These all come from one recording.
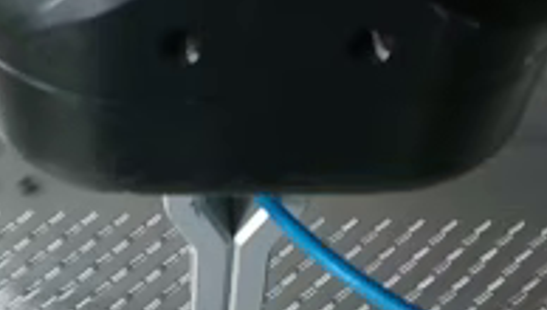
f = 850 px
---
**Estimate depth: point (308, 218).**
53.7 cm

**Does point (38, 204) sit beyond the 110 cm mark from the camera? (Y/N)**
N

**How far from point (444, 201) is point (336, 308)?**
10.6 cm

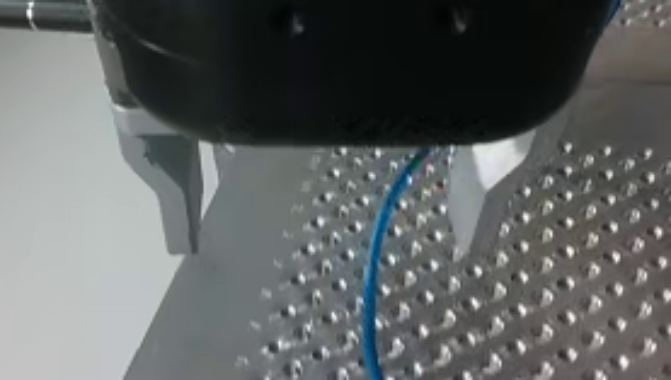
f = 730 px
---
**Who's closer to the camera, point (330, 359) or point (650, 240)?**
point (330, 359)

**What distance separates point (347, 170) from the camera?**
41.1 cm

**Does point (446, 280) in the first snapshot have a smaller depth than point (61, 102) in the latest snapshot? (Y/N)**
Y

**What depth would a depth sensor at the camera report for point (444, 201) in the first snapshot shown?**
55.3 cm

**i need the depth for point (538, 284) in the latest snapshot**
34.6 cm

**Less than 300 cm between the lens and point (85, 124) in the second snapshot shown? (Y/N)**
Y

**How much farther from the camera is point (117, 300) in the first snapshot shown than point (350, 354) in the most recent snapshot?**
17.4 cm

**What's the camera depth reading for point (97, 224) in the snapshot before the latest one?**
51.8 cm

